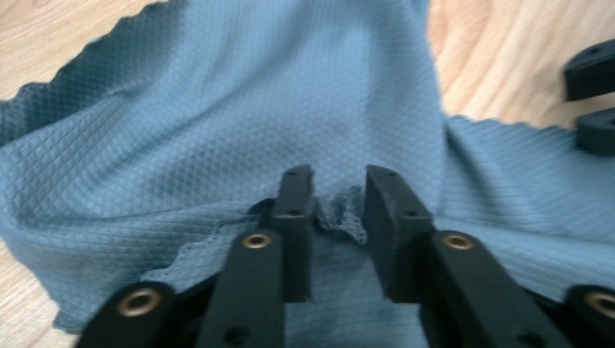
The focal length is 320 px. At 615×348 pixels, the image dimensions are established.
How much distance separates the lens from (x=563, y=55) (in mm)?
150

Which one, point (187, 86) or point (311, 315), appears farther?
point (187, 86)

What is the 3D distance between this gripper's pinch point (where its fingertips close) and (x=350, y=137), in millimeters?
21

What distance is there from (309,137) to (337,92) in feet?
0.079

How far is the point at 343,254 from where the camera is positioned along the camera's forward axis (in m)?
0.095

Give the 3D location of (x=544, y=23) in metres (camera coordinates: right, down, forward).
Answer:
(0.121, -0.076, 0.158)

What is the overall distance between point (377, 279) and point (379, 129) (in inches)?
2.06

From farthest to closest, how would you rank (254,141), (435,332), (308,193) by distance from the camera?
(254,141) → (308,193) → (435,332)

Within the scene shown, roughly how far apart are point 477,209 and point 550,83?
8.6cm

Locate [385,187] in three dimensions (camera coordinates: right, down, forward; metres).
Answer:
(0.022, 0.004, 0.086)

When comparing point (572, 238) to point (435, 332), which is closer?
point (435, 332)

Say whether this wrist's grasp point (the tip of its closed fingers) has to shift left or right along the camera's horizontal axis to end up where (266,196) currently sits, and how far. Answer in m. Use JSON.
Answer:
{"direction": "left", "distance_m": 0.024}

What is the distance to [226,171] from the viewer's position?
0.103m

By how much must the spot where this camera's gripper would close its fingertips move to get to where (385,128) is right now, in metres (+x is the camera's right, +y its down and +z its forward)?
(0.018, -0.023, 0.001)

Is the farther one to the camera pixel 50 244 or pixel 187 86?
pixel 187 86

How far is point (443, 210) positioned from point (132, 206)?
9.9 cm

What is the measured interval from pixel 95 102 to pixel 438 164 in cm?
13.0

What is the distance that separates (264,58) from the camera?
135 millimetres

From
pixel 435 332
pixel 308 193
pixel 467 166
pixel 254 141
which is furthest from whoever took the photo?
pixel 467 166

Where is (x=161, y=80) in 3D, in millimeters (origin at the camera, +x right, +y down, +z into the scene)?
(-61, -39, 132)

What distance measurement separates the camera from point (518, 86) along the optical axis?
142mm

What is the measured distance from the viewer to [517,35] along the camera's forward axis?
0.509ft

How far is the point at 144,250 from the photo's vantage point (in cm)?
9.0

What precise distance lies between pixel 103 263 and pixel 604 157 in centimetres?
18.2

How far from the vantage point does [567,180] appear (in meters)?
0.124

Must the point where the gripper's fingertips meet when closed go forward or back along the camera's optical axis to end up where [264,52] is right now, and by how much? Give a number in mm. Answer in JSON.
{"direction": "forward", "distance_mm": 25}

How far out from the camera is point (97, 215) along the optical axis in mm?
96
